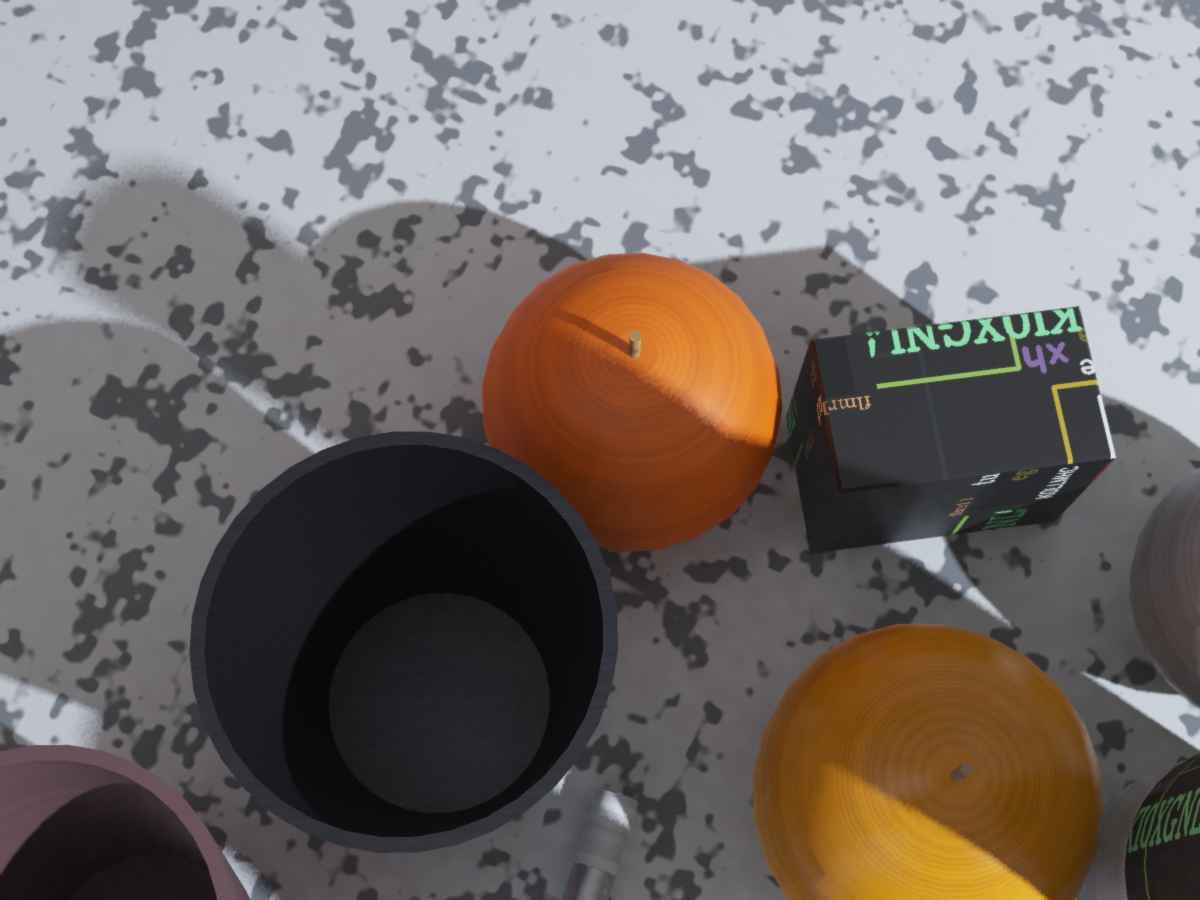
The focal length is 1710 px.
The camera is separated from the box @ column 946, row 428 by 386 millimetres.
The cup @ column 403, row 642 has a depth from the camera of 423 millimetres.
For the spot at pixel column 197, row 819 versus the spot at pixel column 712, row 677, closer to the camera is the spot at pixel column 197, row 819.
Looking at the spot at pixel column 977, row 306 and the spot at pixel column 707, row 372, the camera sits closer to the spot at pixel column 707, row 372.
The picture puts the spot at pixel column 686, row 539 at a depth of 404 millimetres.
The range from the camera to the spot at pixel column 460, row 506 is 379 millimetres.
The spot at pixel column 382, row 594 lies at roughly 418 millimetres from the camera.
